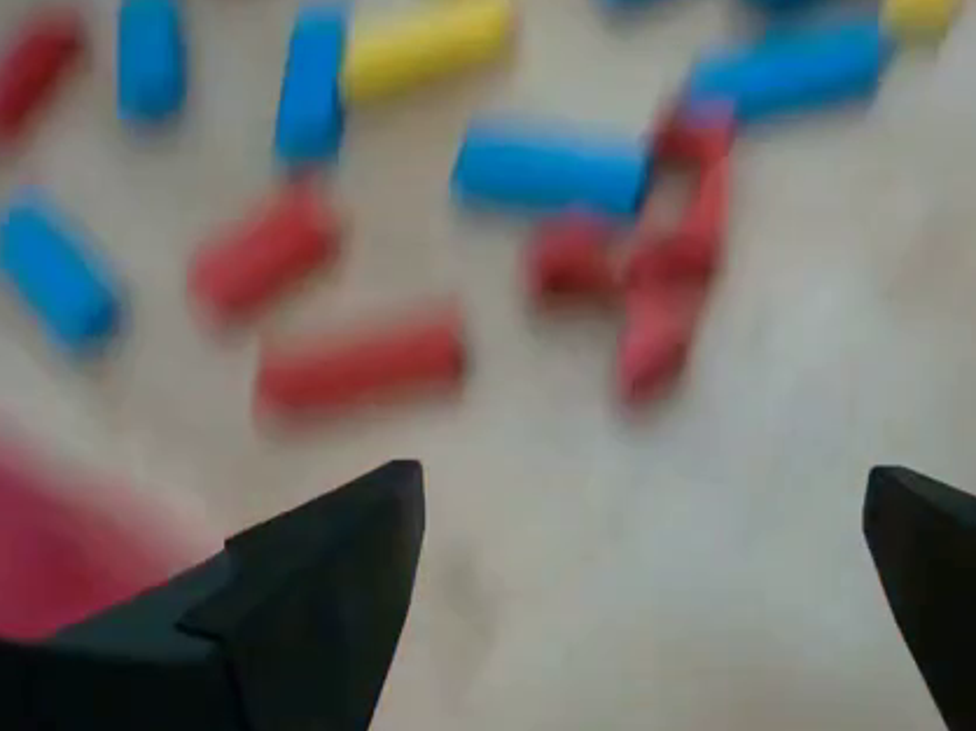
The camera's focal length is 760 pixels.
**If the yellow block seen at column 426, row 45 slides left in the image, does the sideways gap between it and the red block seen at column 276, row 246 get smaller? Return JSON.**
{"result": "yes"}

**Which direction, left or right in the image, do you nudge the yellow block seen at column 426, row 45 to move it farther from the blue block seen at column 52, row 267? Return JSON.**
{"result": "right"}

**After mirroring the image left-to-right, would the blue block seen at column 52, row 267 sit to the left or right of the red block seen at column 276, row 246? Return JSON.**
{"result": "right"}

